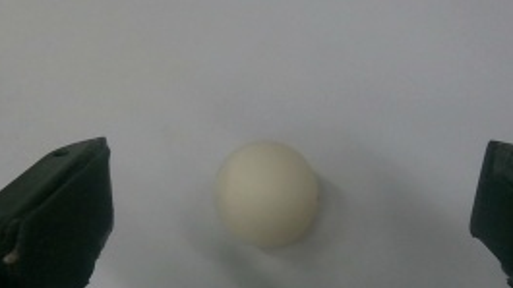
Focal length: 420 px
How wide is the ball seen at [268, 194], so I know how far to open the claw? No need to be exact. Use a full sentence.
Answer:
A grasp on the ball seen at [268, 194] requires a jaw opening of about 4 cm.
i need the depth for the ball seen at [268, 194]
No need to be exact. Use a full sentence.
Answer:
The ball seen at [268, 194] is at a depth of 15 cm.
